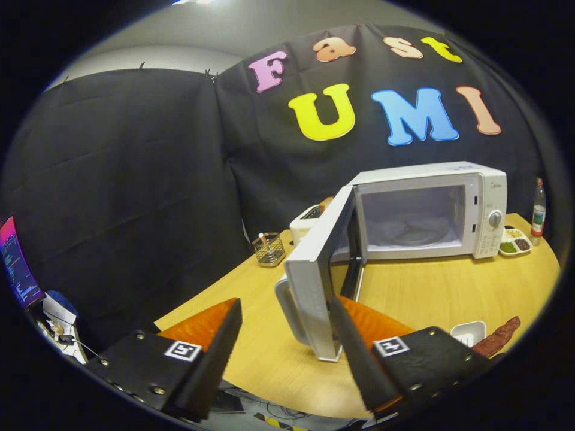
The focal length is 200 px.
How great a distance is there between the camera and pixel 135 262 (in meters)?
0.64

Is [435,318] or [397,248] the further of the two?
[397,248]

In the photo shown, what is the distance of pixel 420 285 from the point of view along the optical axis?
32.8 cm

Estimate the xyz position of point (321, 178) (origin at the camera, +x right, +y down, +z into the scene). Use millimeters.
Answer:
(163, -201, 907)

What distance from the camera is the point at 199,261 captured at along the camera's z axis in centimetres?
88.4

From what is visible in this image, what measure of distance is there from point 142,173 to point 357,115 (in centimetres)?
99.7

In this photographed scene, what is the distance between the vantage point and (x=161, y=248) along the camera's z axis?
74.2cm

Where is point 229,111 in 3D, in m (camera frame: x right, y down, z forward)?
(-0.343, -0.721, 0.979)

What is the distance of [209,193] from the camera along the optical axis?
949 millimetres

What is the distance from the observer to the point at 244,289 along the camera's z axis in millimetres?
550

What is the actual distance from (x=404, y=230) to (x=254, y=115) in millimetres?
974

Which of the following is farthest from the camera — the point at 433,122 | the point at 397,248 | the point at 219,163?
the point at 219,163

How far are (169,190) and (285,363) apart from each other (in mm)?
878

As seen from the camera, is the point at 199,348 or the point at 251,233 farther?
the point at 251,233

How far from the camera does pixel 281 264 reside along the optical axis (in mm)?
636

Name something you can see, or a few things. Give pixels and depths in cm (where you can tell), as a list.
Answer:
- small white dish [468,331]
- food [498,338]
- table [435,293]: 28.5 cm
- microwave [429,209]
- wire basket [269,249]

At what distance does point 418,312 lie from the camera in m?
0.26

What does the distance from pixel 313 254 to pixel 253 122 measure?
3.409 feet
